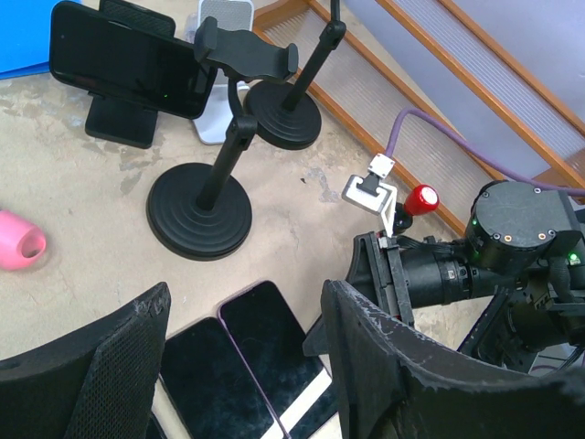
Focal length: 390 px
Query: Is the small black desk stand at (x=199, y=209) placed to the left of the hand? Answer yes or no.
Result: yes
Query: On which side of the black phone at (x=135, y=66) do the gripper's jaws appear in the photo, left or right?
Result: right
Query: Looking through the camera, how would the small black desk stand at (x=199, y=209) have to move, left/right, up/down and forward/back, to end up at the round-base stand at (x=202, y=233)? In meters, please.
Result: 0.005 metres right, then 0.024 metres down, then 0.009 metres back
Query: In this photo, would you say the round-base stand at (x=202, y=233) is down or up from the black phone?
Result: down
